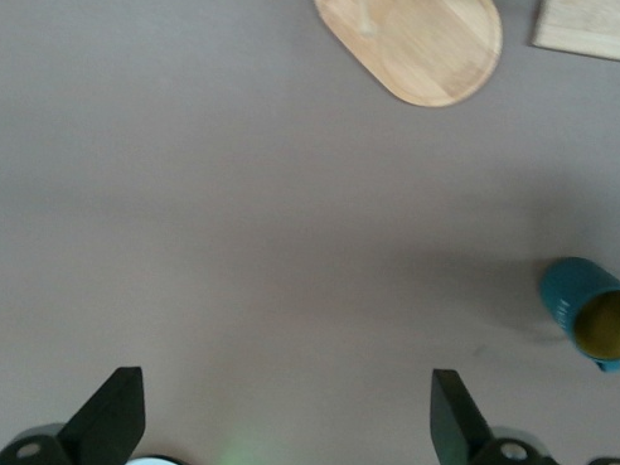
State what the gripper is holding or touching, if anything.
Nothing
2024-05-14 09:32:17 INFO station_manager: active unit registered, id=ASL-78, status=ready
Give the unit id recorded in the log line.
ASL-78
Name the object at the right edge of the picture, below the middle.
It is a blue mug.
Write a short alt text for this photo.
A robot gripper's open black fingers above a grey surface with wooden boards and a blue mug near the edges.
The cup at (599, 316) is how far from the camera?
53.7 cm
